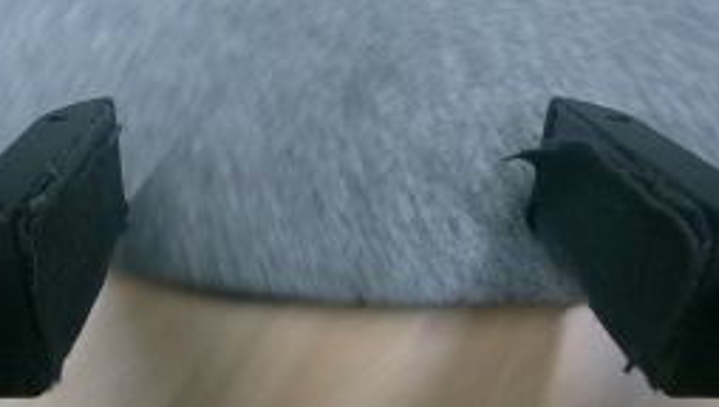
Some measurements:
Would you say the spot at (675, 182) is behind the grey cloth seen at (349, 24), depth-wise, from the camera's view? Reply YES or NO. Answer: NO
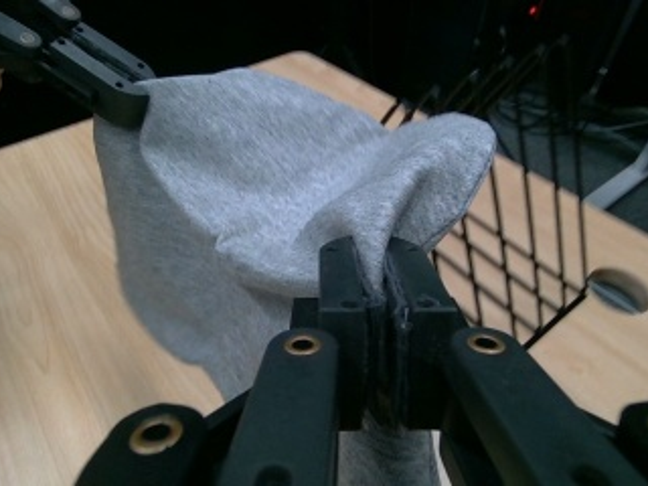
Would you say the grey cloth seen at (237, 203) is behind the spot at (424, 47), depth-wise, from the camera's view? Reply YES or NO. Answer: NO
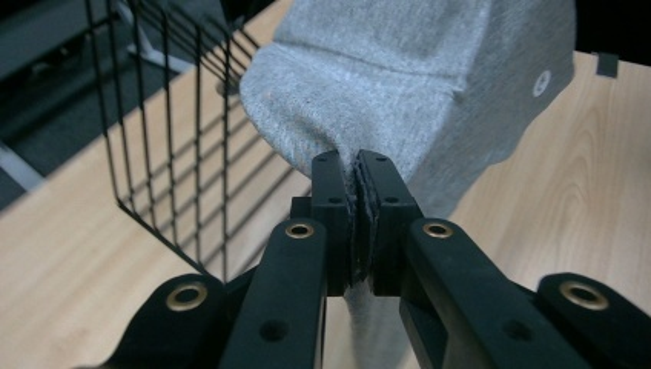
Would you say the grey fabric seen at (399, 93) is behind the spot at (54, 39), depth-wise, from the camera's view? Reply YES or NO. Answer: NO
